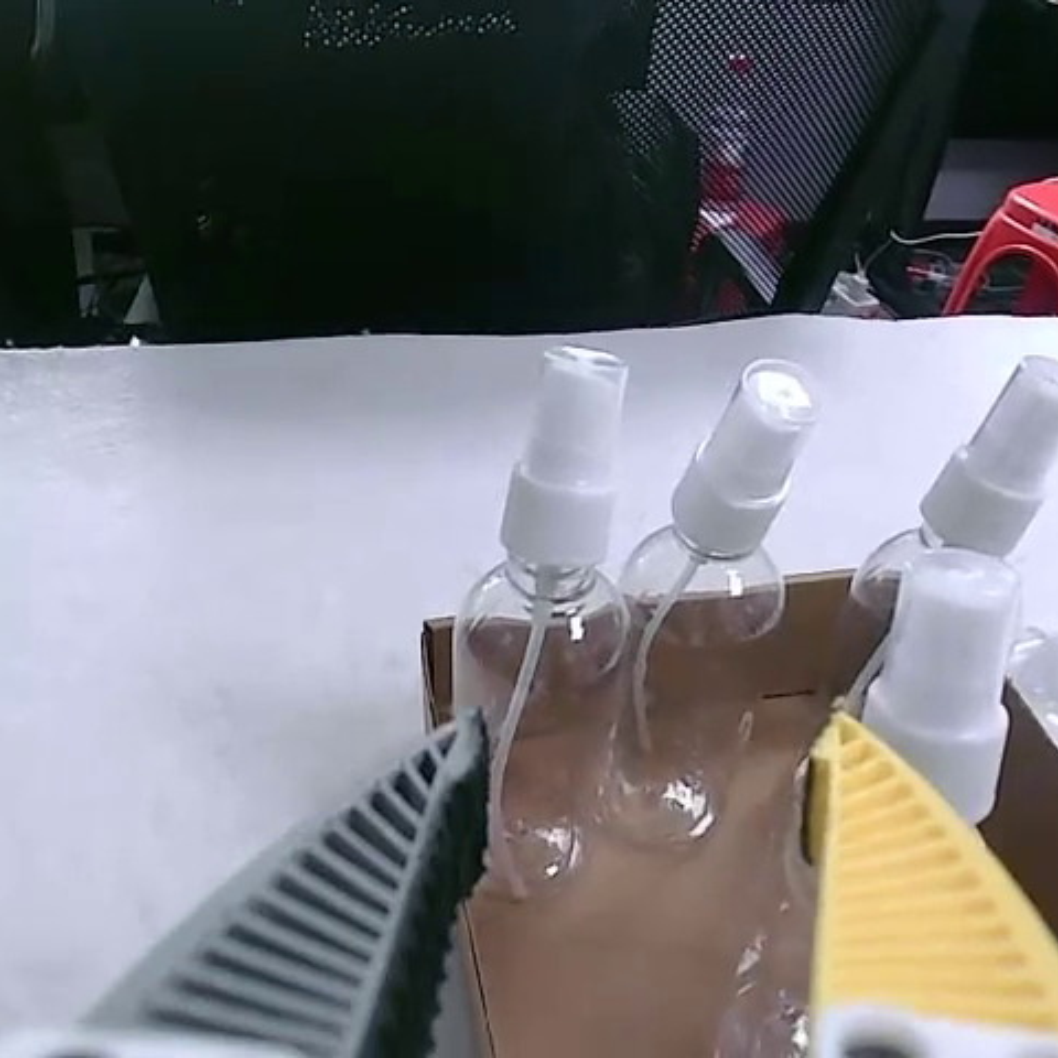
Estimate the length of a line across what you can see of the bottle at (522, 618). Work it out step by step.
Real size ≈ 3.9 cm
Endpoints: (461, 607), (626, 637)
Size in the image = √((626 − 461)² + (637 − 607)²) = 168 px
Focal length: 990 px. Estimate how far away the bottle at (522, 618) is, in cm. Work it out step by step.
Depth = focal length × real size ÷ size in the image = 990 × 3.9 ÷ 168 = 23.0 cm
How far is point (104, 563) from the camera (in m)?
0.376
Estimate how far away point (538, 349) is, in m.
0.523
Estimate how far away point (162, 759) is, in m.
0.311
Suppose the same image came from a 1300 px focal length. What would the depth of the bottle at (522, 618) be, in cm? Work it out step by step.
Depth = focal length × real size ÷ size in the image = 1300 × 3.9 ÷ 168 = 30.2 cm
